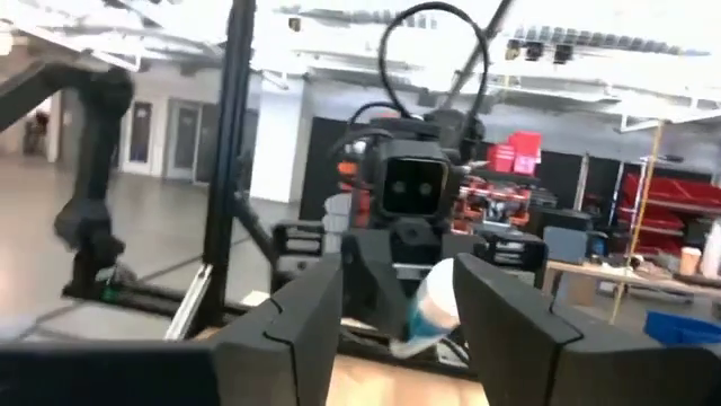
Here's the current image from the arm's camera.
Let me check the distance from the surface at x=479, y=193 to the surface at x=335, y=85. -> Close to 313.1 cm.
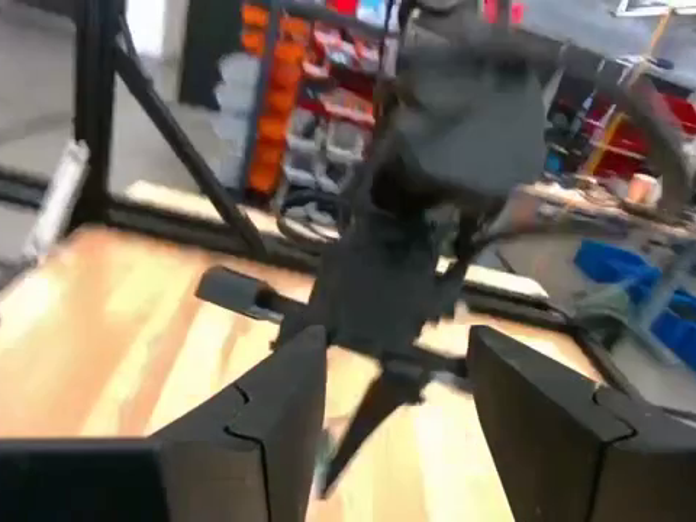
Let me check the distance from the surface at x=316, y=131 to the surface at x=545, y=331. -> Close to 180.8 cm.
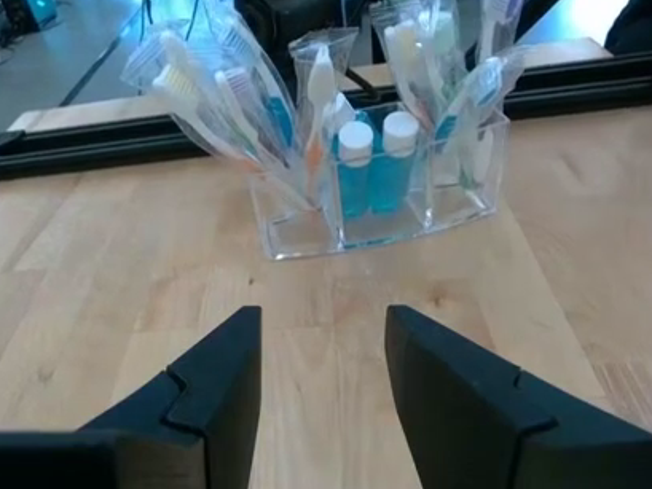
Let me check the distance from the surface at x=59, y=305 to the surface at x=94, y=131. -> Close to 25.8 cm.
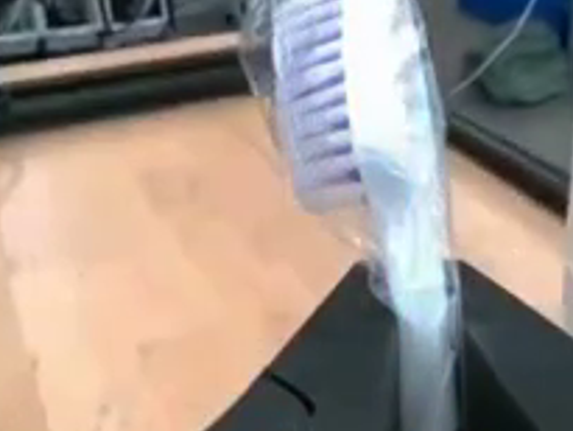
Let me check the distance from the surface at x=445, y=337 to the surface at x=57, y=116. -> Close to 64.6 cm.
